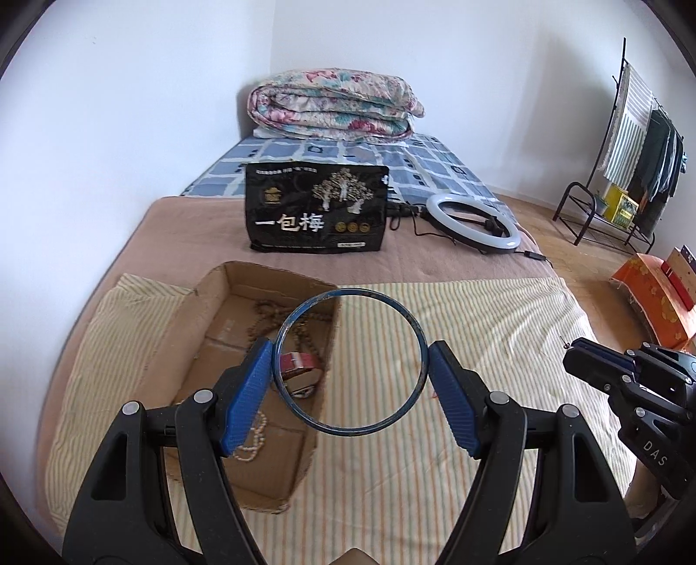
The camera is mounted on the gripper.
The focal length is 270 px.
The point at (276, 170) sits 389 millimetres from the camera.
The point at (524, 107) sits 1250 millimetres from the camera.
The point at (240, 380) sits 82 millimetres from the camera.
